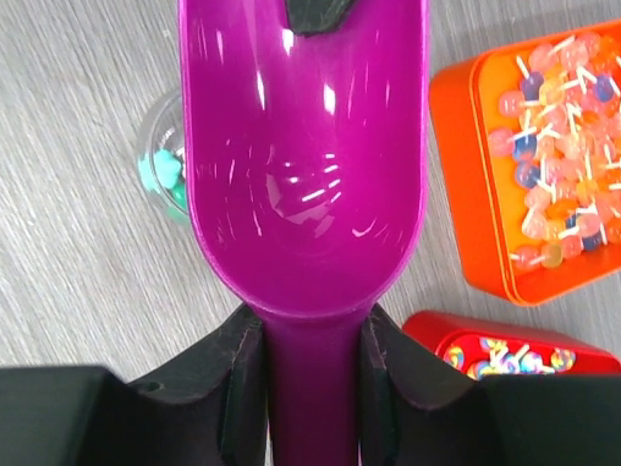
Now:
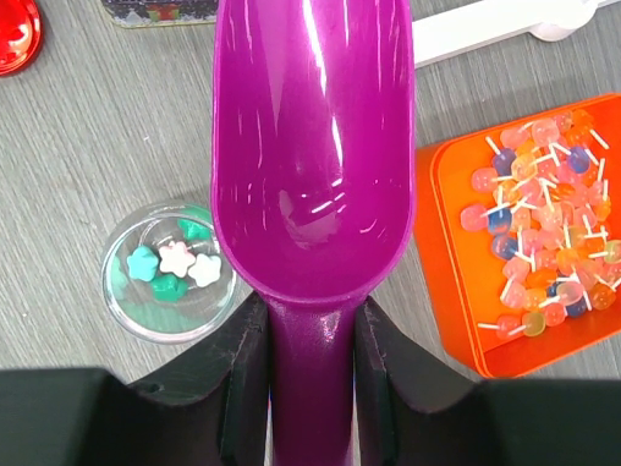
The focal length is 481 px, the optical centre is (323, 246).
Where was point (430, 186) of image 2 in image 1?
[468, 98]
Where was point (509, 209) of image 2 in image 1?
[534, 136]
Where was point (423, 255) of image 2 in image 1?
[450, 178]
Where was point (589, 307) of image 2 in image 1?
[605, 240]
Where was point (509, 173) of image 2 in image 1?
[536, 97]
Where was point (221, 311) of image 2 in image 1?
hidden
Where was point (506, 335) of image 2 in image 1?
[526, 266]
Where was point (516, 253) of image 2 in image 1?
[538, 182]
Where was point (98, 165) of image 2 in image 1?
[113, 59]
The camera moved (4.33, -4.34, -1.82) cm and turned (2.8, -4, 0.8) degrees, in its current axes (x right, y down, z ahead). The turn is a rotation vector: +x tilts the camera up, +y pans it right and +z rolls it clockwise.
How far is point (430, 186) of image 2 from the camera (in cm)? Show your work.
Match in image 1: (468, 98)
Lens distortion: small
Without the rotation = (468, 98) rotated by (-2.8, 4, -0.8) degrees = (501, 118)
Shift in x = 501 - 430 = 71 px
Pixels from centre = 501 - 323 = 178 px
Depth = (focal length × move right - pixels from centre × move ahead) / shift = (481 × 4.33 - 178 × (-1.82)) / 71 = (2082.73 - (-323.96)) / 71 = 2406.69 / 71 = 33.9 cm
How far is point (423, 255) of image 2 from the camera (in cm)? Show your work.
Match in image 1: (450, 178)
Lens distortion: small
Without the rotation = (450, 178) rotated by (-2.8, 4, -0.8) degrees = (485, 199)
Shift in x = 485 - 423 = 62 px
Pixels from centre = 485 - 323 = 162 px
Depth = (focal length × move right - pixels from centre × move ahead) / shift = (481 × 4.33 - 162 × (-1.82)) / 62 = (2082.73 - (-294.84)) / 62 = 2377.57 / 62 = 38.3 cm
